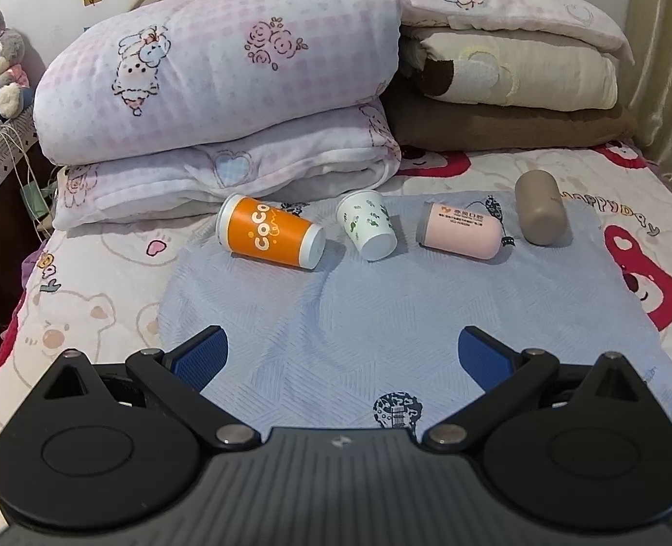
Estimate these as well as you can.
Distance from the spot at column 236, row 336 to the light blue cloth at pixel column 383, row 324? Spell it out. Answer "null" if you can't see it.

eighteen centimetres

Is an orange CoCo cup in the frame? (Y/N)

Y

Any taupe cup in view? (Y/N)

Y

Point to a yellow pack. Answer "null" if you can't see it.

null

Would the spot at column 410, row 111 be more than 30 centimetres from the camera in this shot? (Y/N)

Y

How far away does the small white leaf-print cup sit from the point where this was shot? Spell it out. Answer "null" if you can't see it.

forty-seven centimetres

